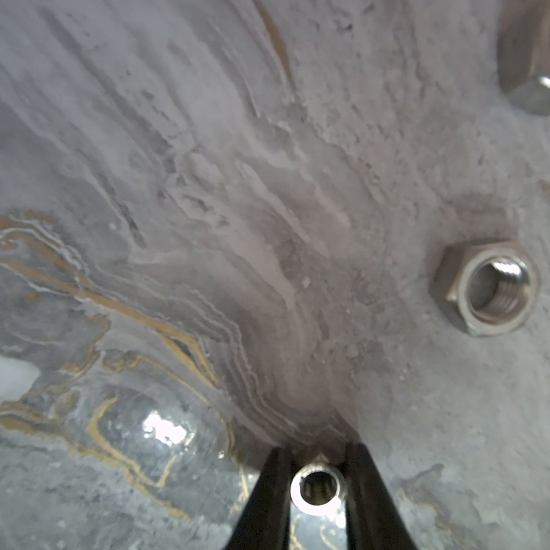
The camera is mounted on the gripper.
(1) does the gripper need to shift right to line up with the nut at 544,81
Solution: yes
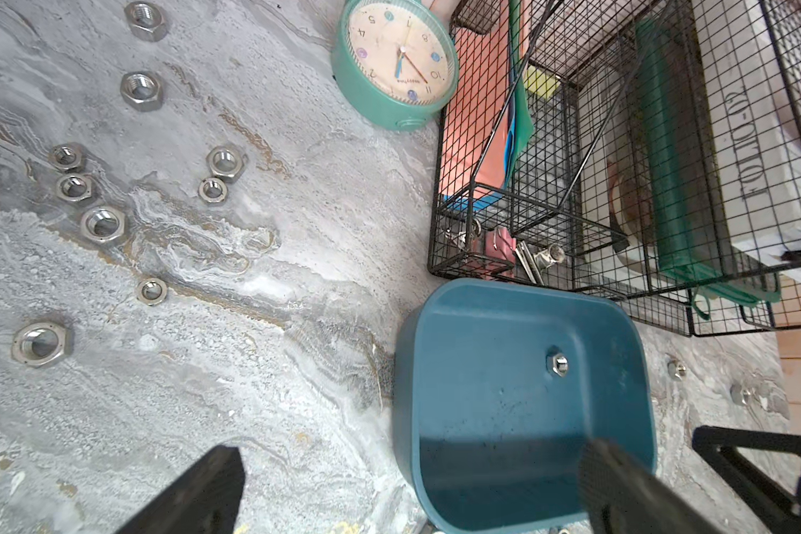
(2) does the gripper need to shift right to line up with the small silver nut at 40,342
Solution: no
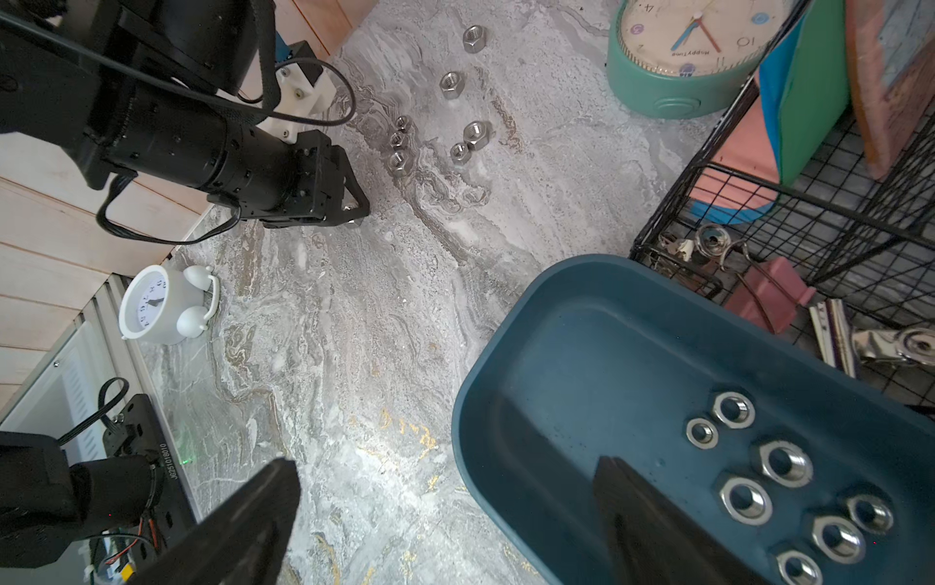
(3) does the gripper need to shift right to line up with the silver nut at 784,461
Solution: yes
